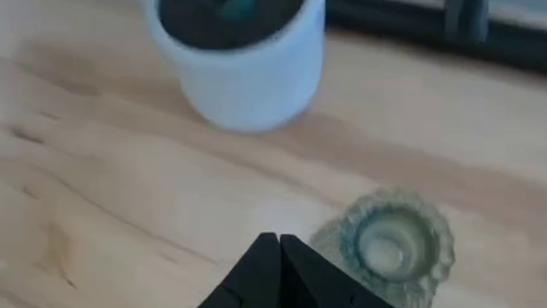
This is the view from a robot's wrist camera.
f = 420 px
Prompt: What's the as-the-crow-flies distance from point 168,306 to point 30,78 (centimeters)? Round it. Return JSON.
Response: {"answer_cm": 21}

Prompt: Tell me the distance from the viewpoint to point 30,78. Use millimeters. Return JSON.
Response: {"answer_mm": 307}

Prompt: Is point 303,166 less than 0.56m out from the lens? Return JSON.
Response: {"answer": true}

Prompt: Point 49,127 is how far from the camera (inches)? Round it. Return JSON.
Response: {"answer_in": 11}

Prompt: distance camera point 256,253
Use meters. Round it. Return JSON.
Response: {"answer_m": 0.09}

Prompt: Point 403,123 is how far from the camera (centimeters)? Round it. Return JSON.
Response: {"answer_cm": 26}

